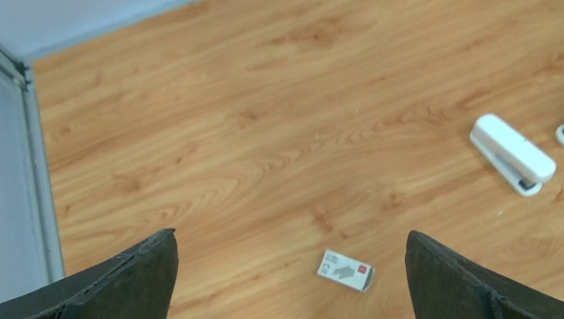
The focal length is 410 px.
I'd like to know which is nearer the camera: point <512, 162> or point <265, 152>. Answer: Point <512, 162>.
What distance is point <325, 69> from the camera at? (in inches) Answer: Around 23.4 inches.
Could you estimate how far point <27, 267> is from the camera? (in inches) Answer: Around 20.5 inches.
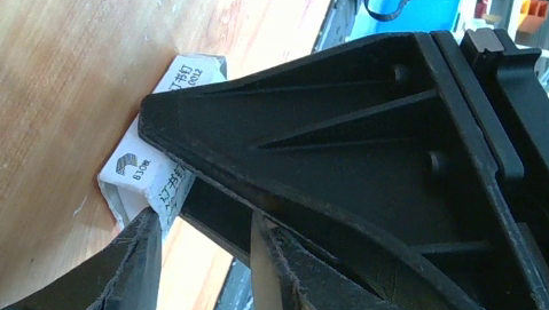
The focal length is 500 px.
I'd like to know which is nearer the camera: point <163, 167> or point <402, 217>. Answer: Point <402, 217>.
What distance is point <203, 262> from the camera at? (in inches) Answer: Around 10.2 inches.
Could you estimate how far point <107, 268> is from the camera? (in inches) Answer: Around 3.6 inches.
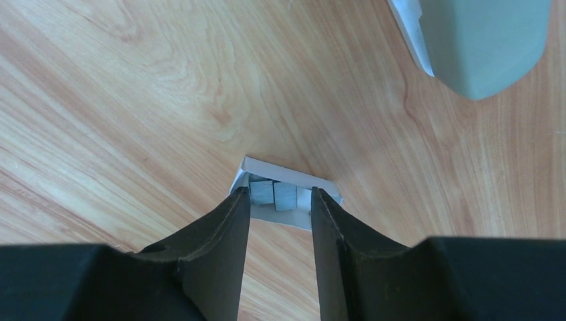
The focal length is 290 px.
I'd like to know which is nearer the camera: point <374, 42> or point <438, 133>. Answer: Point <374, 42>.
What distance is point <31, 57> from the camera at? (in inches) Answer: Around 4.4 inches.
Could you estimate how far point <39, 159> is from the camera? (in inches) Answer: Around 5.4 inches.
